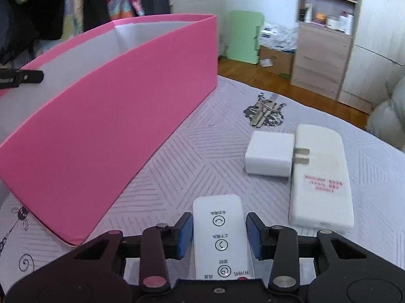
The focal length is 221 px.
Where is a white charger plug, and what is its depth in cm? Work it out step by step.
Location: (269, 158)
Endpoints: (246, 151), (293, 156)
Size in the image = √((293 - 246)² + (156 - 151)²) = 47 px
Physical size ≈ 4.1 cm
Distance from the camera = focal length × physical size / size in the image = 221 × 4.1 / 47 = 19.3 cm
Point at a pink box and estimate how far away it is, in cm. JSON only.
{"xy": [104, 130], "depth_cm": 14.5}
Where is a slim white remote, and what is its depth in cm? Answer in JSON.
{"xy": [220, 236], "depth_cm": 12.8}
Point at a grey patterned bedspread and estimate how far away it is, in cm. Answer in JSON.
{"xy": [384, 201], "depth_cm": 17.5}
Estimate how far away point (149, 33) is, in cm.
28.4
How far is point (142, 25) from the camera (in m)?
0.28
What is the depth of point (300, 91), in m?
1.75
